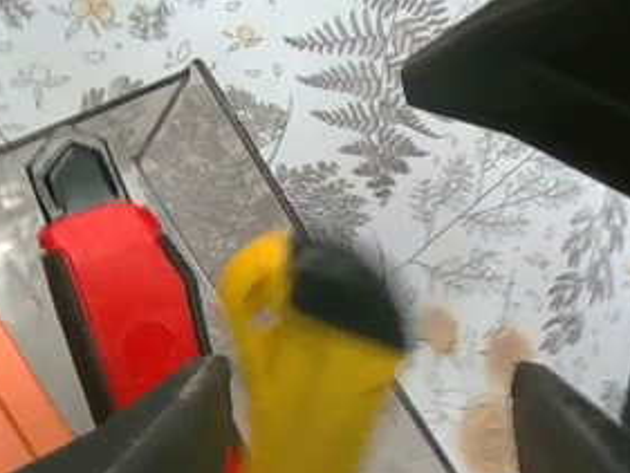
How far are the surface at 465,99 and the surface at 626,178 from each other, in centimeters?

Close to 4.0 centimeters.

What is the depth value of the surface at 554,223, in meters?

Maybe 0.447 meters.

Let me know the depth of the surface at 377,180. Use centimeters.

41.2 centimeters or so.

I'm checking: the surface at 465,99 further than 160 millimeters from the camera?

Yes

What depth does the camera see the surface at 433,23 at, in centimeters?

Estimated at 45.5 centimeters.

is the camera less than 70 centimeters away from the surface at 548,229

Yes

